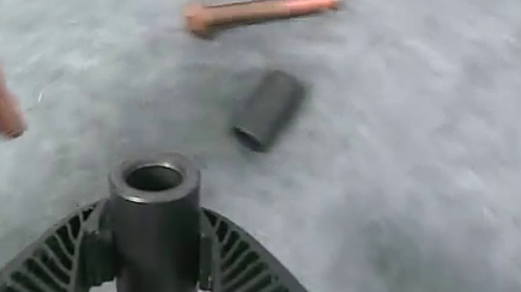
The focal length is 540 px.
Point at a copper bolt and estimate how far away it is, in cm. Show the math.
Location: (205, 19)
Opposite edges: (186, 22), (322, 11)
Span in the image = √((322 - 186)² + (22 - 11)²) = 136 px
Actual span ≈ 6.7 cm
Distance = focal length · actual span / span in the image = 540 · 6.7 / 136 = 26.6 cm
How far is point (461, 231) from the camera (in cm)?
21.1
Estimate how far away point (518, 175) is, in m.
0.22
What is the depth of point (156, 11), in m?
0.29
